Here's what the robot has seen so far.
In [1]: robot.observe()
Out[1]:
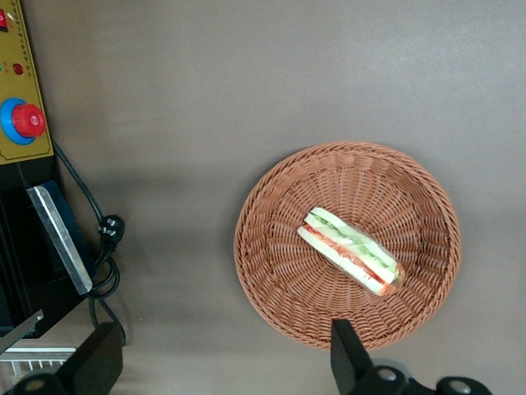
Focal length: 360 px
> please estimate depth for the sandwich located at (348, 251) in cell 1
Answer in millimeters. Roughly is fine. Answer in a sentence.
The sandwich located at (348, 251) in cell 1 sits about 424mm away.
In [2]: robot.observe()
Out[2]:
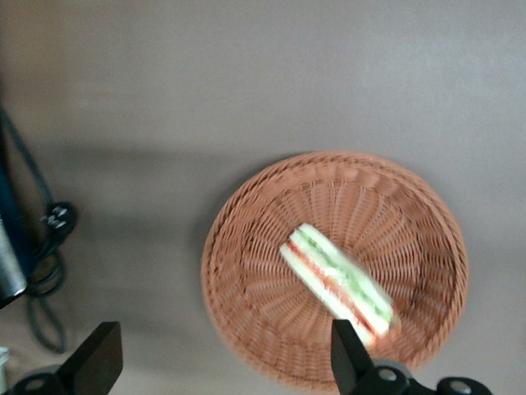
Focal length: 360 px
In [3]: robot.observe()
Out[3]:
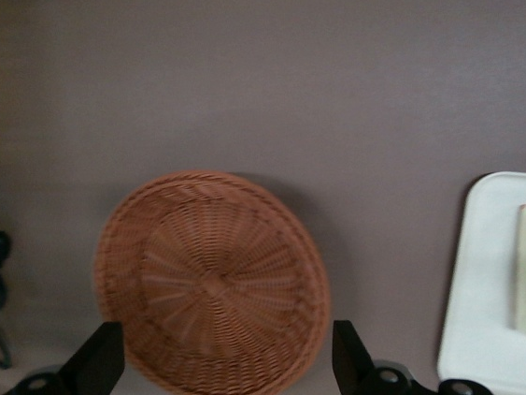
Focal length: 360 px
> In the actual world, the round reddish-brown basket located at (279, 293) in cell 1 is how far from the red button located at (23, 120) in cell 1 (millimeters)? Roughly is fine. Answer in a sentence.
It's about 410mm.
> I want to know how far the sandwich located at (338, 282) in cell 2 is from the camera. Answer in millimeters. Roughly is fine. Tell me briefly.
Somewhere near 352mm.
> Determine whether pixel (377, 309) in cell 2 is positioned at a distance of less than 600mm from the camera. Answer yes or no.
yes
